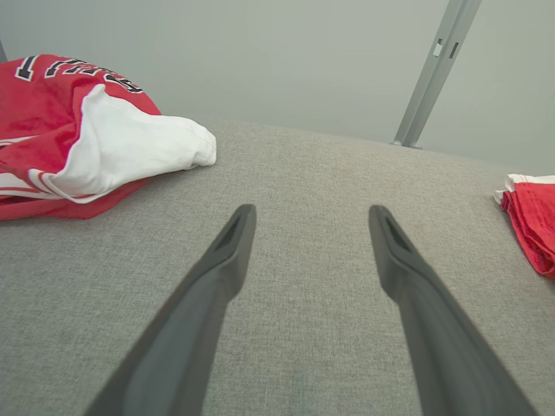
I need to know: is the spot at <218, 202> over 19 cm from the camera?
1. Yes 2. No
1.
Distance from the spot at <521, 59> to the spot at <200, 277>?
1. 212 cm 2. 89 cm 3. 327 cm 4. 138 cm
2.
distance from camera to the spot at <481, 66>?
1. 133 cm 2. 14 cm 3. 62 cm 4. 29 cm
3.
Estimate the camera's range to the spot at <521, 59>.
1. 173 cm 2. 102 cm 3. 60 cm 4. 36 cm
3.
